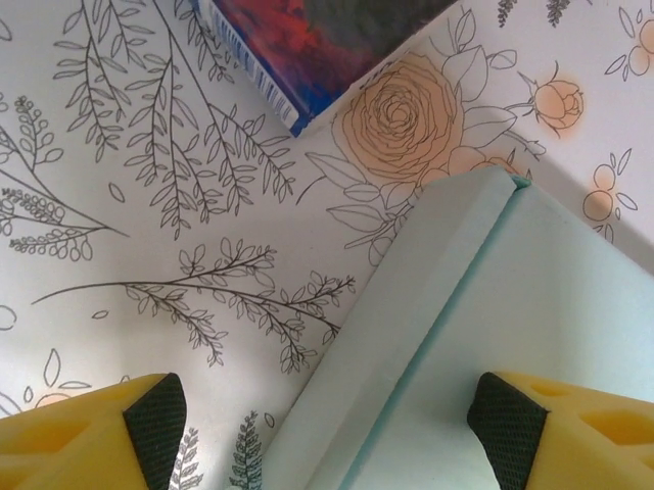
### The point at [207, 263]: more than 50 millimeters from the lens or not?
Yes.

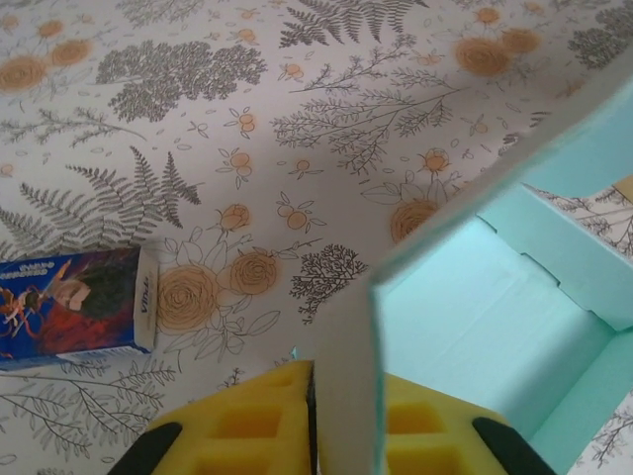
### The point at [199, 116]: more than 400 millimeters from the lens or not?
No.

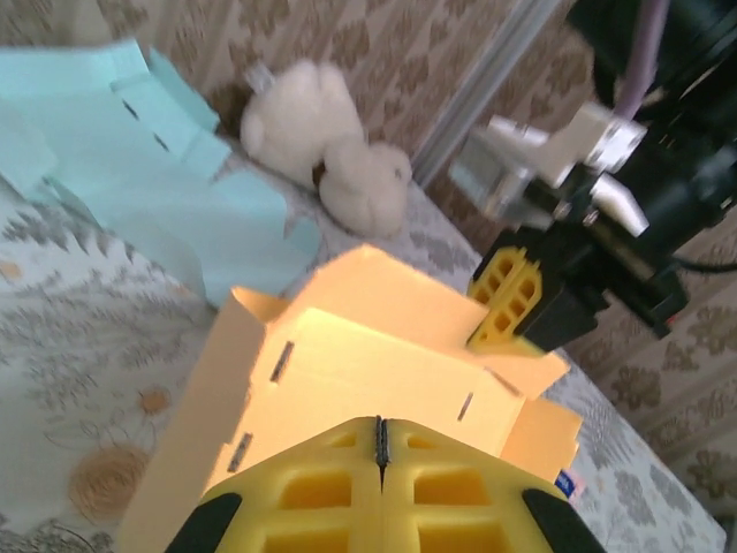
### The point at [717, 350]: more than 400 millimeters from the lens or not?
Yes.

